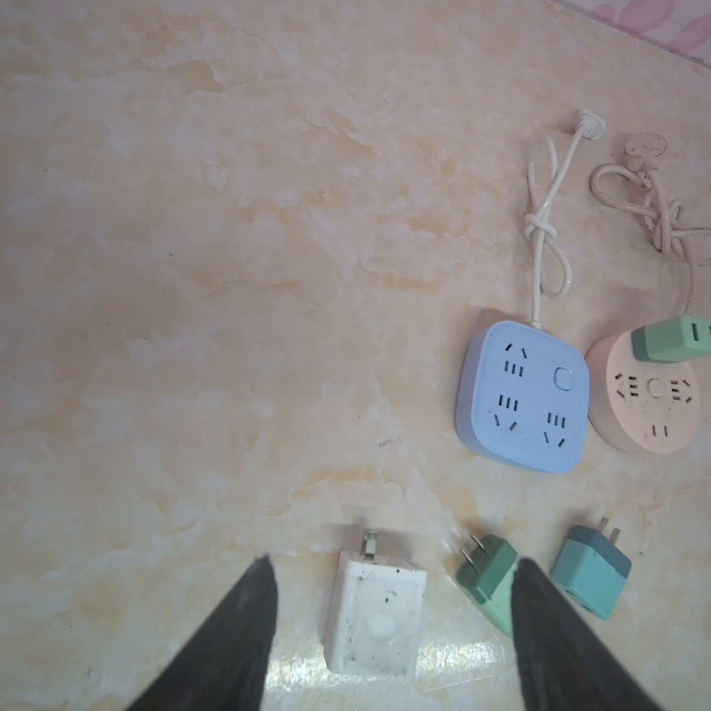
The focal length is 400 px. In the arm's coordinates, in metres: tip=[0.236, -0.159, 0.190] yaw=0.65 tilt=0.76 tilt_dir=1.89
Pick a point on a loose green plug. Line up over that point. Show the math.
Loose green plug: pixel (486, 575)
Where the gripper would land: (303, 507)
Offset right in the image ~ 0.119 m
Offset up in the image ~ -0.043 m
Image right, in the arm's axes = (cos(yaw), sin(yaw)) = (cos(0.65), sin(0.65)) = (0.796, 0.605)
Image up, in the arm's axes = (-sin(yaw), cos(yaw)) = (-0.605, 0.796)
Move = offset right * image right + offset up * image up = 0.119 * (0.796, 0.605) + (-0.043) * (-0.605, 0.796) = (0.121, 0.038) m
Goal = tip + move = (0.236, -0.159) + (0.121, 0.038) = (0.357, -0.121) m
Length of the move = sqrt(0.121**2 + 0.038**2) = 0.127 m
Lined up before the move (within 0.02 m)? 0.127 >= 0.02, so no
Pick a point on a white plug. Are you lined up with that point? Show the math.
White plug: pixel (375, 615)
Where the gripper would land: (303, 507)
Offset right in the image ~ 0.041 m
Offset up in the image ~ -0.055 m
Image right, in the arm's axes = (cos(yaw), sin(yaw)) = (cos(0.65), sin(0.65)) = (0.796, 0.605)
Image up, in the arm's axes = (-sin(yaw), cos(yaw)) = (-0.605, 0.796)
Move = offset right * image right + offset up * image up = 0.041 * (0.796, 0.605) + (-0.055) * (-0.605, 0.796) = (0.066, -0.019) m
Goal = tip + move = (0.236, -0.159) + (0.066, -0.019) = (0.302, -0.178) m
Length of the move = sqrt(0.066**2 + (-0.019)**2) = 0.069 m
Lined up (within 0.02 m)? 0.069 >= 0.02, so no
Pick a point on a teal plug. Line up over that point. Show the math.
Teal plug: pixel (591, 578)
Where the gripper would land: (303, 507)
Offset right in the image ~ 0.204 m
Offset up in the image ~ -0.051 m
Image right, in the arm's axes = (cos(yaw), sin(yaw)) = (cos(0.65), sin(0.65)) = (0.796, 0.605)
Image up, in the arm's axes = (-sin(yaw), cos(yaw)) = (-0.605, 0.796)
Move = offset right * image right + offset up * image up = 0.204 * (0.796, 0.605) + (-0.051) * (-0.605, 0.796) = (0.193, 0.083) m
Goal = tip + move = (0.236, -0.159) + (0.193, 0.083) = (0.429, -0.076) m
Length of the move = sqrt(0.193**2 + 0.083**2) = 0.210 m
Lined up before the move (within 0.02 m)? 0.210 >= 0.02, so no
